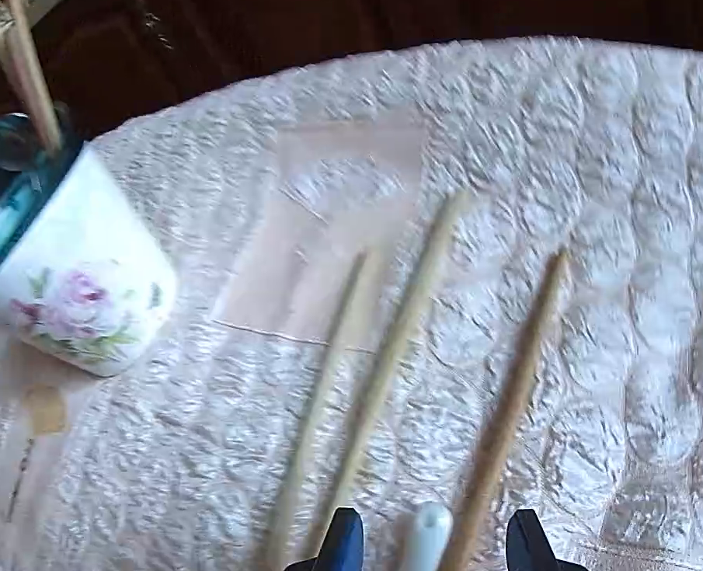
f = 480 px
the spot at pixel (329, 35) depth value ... 69 cm.
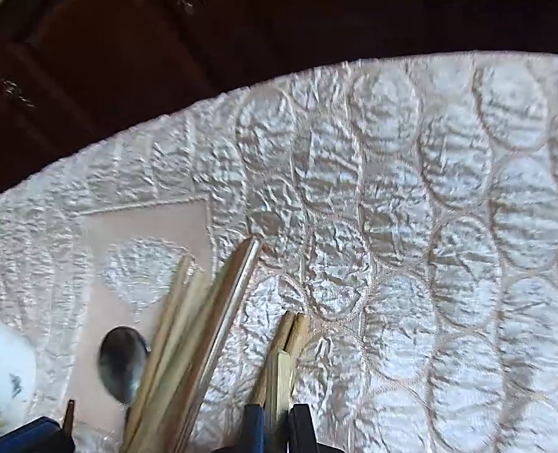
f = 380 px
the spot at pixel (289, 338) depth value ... 15 cm.
